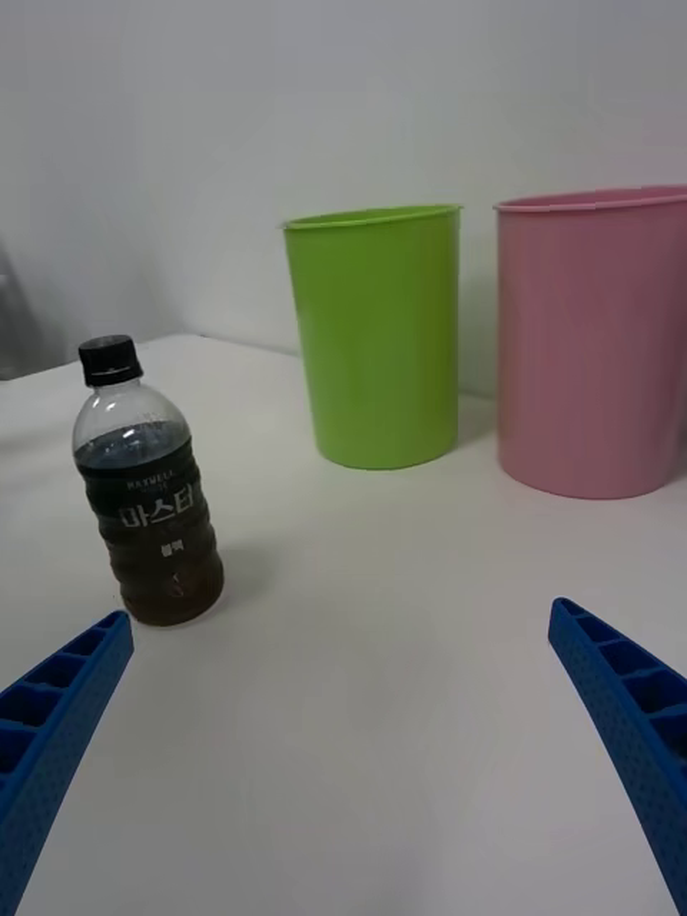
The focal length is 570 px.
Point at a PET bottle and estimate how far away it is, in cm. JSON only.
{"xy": [146, 487], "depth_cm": 32.1}
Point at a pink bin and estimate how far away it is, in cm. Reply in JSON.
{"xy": [597, 341], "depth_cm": 39.2}
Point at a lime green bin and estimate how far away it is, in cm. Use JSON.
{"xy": [379, 334], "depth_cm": 47.1}
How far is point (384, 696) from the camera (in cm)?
30.1
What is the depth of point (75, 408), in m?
0.799
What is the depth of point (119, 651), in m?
0.130
